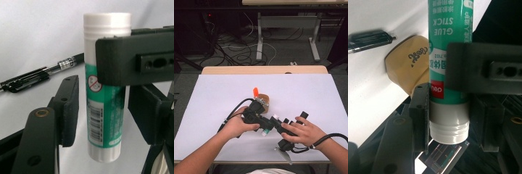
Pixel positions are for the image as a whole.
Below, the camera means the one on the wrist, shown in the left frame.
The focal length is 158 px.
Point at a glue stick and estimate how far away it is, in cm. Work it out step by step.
Location: (104, 120)
Edge pixels: (85, 88), (124, 87)
Size in pixels = √((124 − 85)² + (88 − 87)²) = 39 px
Actual size ≈ 2.3 cm
Distance = focal length × actual size ÷ size in pixels = 158 × 2.3 ÷ 39 = 9.3 cm
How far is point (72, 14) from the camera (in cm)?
22.2
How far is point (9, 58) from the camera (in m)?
0.178
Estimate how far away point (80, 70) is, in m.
0.204
